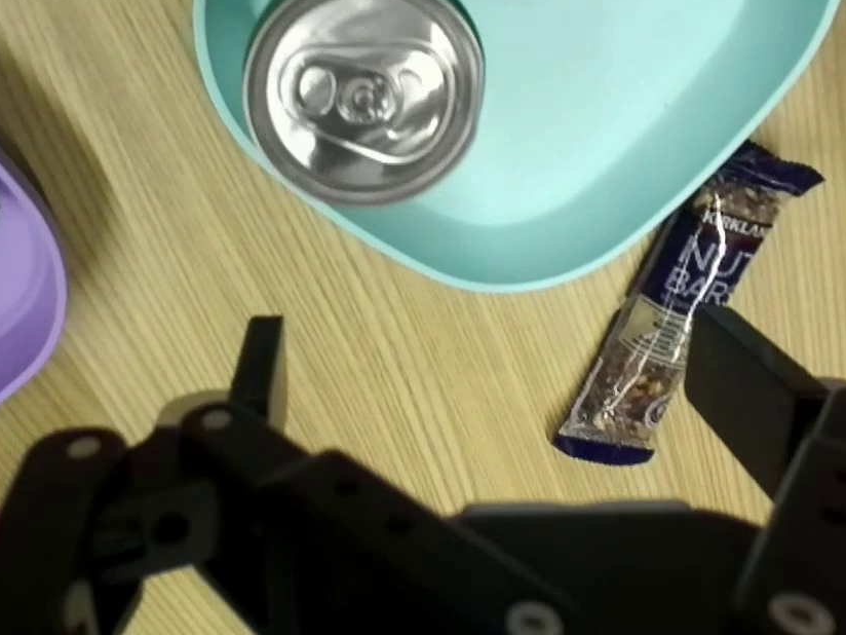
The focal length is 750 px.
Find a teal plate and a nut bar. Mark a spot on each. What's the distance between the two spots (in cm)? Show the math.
Teal plate: pixel (606, 235), depth ≈ 28.3 cm
Nut bar: pixel (653, 347), depth ≈ 31.4 cm
Gap in the image plane ≈ 5.5 cm
Depth gap = 31.4 - 28.3 = 3.1 cm
Straight-line distance = √(gap in the image plane² + depth gap²) = √(5.5² + 3.1²) = 6.3 cm
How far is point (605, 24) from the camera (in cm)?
26.9
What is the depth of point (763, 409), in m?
0.131
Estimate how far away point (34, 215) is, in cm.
25.9
